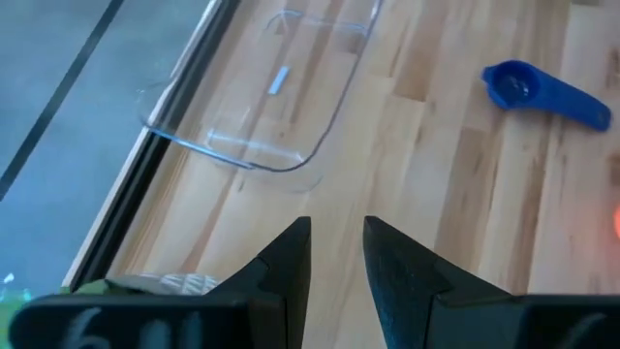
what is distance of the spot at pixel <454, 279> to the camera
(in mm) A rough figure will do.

I'd estimate 64 millimetres.

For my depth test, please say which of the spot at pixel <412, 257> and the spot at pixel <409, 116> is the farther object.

The farther one is the spot at pixel <409, 116>.

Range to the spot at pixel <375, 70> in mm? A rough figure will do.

Roughly 378 millimetres from the viewpoint.

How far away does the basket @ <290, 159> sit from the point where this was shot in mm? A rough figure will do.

Its depth is about 356 millimetres.

